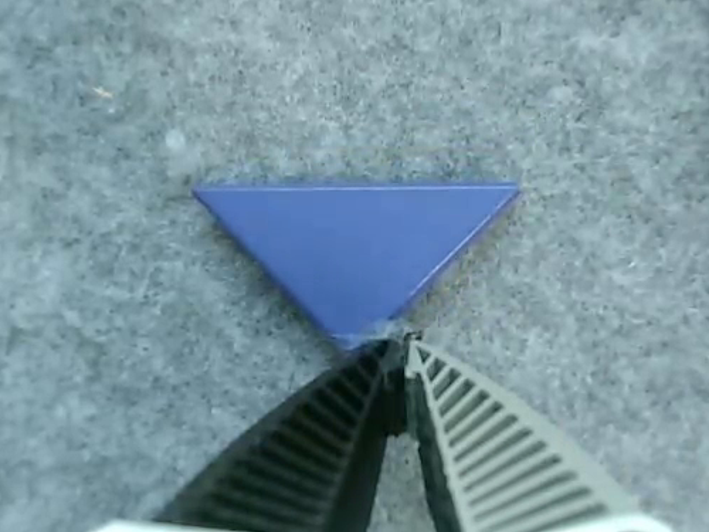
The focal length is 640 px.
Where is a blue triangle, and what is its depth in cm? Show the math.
Location: (356, 246)
Edges: (355, 184), (357, 343)
Span in the image = sqrt((357 - 355)^2 + (343 - 184)^2) = 159 px
Physical span: about 3.0 cm
Depth = focal length * physical span / span in the image = 640 * 3.0 / 159 = 12.1 cm
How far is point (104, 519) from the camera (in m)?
0.13
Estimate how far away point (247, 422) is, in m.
0.13
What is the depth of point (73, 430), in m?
0.13
